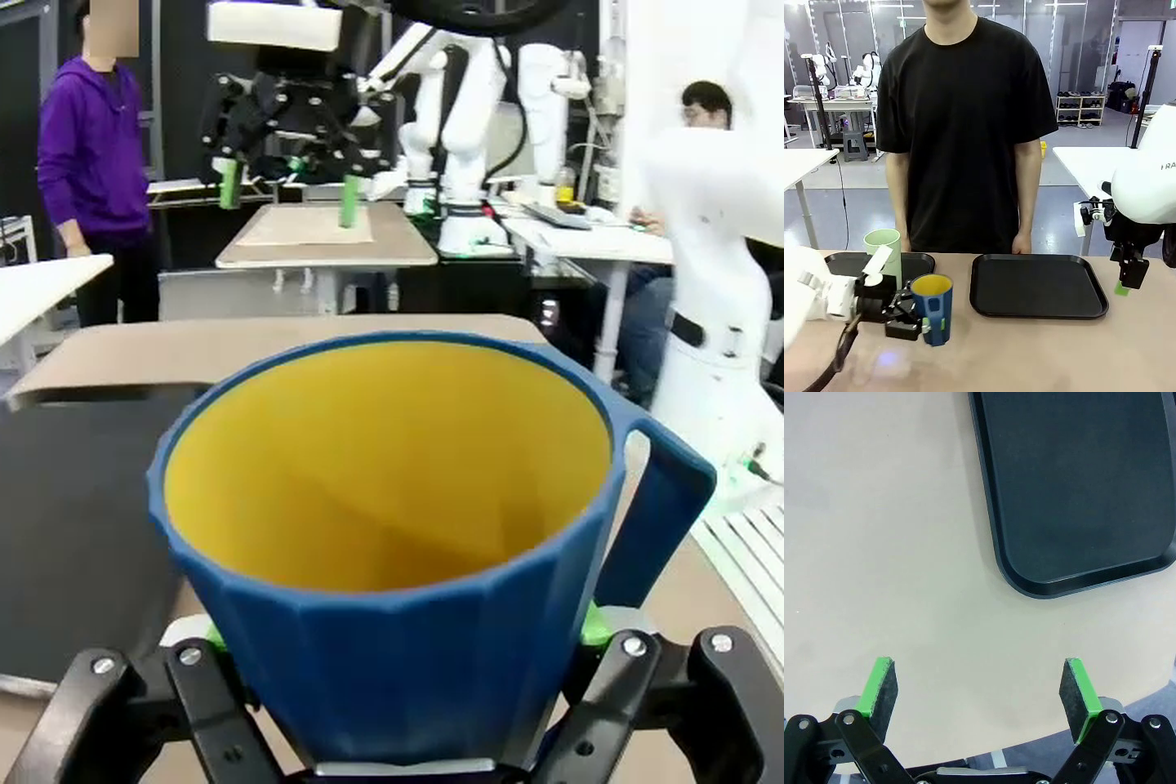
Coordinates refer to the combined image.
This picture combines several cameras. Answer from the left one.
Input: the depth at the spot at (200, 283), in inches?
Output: 163.5
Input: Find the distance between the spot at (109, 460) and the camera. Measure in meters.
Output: 0.425
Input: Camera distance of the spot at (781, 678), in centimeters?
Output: 37.3
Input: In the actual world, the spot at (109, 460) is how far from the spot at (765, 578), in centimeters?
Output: 61.3
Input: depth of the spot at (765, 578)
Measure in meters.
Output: 0.491
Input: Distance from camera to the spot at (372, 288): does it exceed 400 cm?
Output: No.
